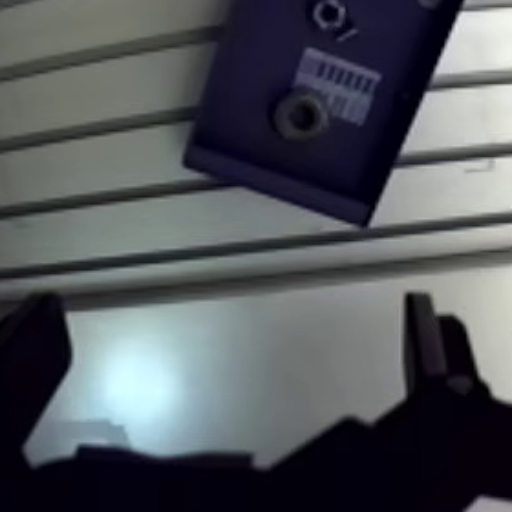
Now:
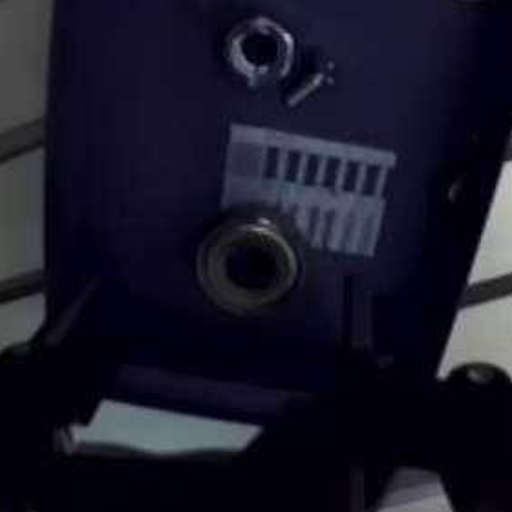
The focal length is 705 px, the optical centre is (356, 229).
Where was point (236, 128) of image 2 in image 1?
[308, 49]
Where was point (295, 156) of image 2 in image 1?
[333, 67]
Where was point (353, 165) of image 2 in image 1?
[360, 77]
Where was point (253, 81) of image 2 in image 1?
[322, 27]
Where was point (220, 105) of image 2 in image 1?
[303, 36]
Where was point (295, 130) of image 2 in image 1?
[336, 55]
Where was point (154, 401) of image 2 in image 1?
[237, 180]
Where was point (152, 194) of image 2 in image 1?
[258, 75]
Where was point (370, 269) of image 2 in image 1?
[359, 132]
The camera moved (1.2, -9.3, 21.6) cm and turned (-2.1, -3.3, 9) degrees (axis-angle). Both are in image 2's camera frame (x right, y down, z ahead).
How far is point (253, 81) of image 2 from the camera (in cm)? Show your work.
Match in image 1: (322, 27)
Lens distortion: too large to triangulate
Estimated depth: about 18.8 cm
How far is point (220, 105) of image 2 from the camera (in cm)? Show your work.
Match in image 1: (303, 36)
Lens distortion: too large to triangulate
Estimated depth: about 20.2 cm
